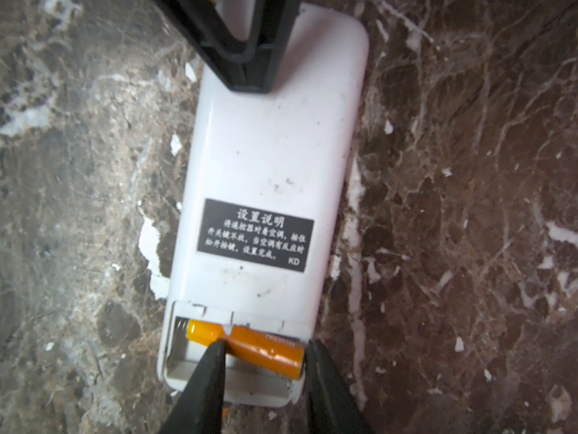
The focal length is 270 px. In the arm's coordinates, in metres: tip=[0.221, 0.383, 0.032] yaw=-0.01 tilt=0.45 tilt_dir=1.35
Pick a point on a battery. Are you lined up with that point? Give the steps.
Battery: pixel (267, 350)
Where the gripper would land: (260, 356)
Offset right in the picture ≈ 0.002 m
Offset up in the picture ≈ 0.004 m
Picture right, in the arm's axes = (cos(yaw), sin(yaw)) = (cos(-0.01), sin(-0.01)) = (1.000, -0.010)
Picture up, in the arm's axes = (-sin(yaw), cos(yaw)) = (0.010, 1.000)
Move = offset right * picture right + offset up * picture up = 0.002 * (1.000, -0.010) + 0.004 * (0.010, 1.000) = (0.002, 0.004) m
Target = tip + move = (0.221, 0.383) + (0.002, 0.004) = (0.223, 0.387) m
Length of the move = sqrt(0.002^2 + 0.004^2) = 0.004 m
Lined up (within 0.02 m)? 0.004 < 0.02, so yes
